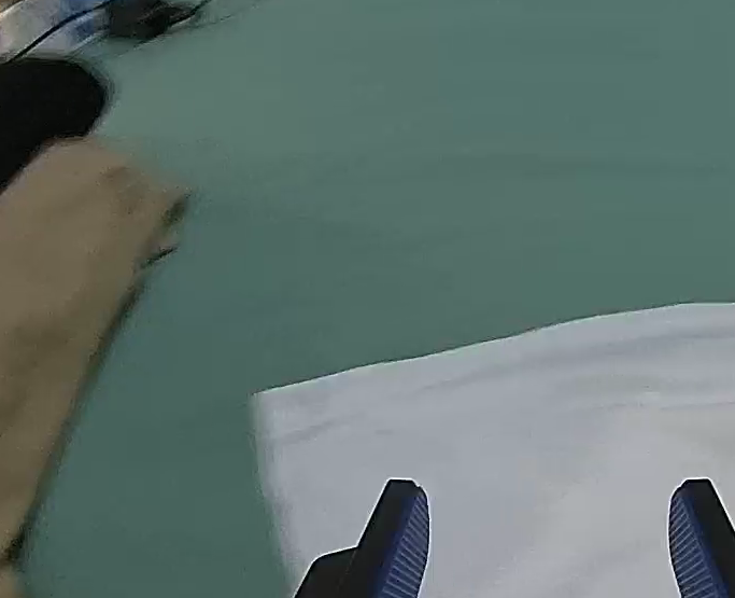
How far is the green bed at [557, 103] beyond the large white garment at [665, 437] as seen from the camera? Reply in plain English. -> Relative to the camera, the green bed at [557, 103] is deeper than the large white garment at [665, 437] by 0.20 m.
How far is the surface at [443, 359] beyond the surface at [569, 425] as seen from the camera? Reply in plain English. -> Relative to the camera, the surface at [443, 359] is deeper than the surface at [569, 425] by 0.04 m.
How far is the surface at [689, 291] beyond the surface at [557, 427] as seen from the camera? Reply in plain English. -> Relative to the camera, the surface at [689, 291] is deeper than the surface at [557, 427] by 0.05 m.
How far is the surface at [712, 319] beyond the surface at [520, 547] as seen from the camera? Reply in plain English. -> Relative to the camera, the surface at [712, 319] is deeper than the surface at [520, 547] by 0.06 m.
Camera-to-surface at [442, 583] range? Reply in plain English. -> The surface at [442, 583] sits 0.18 m from the camera.
I want to know how far the large white garment at [665, 437] is from the surface at [443, 359]. Reply in plain English. -> The large white garment at [665, 437] and the surface at [443, 359] are 0.09 m apart.
How far apart, point to point, are the surface at [712, 319] and the green bed at [557, 103]? Reply in plain English. -> Measured in 3D, the distance from the surface at [712, 319] to the green bed at [557, 103] is 0.21 m.
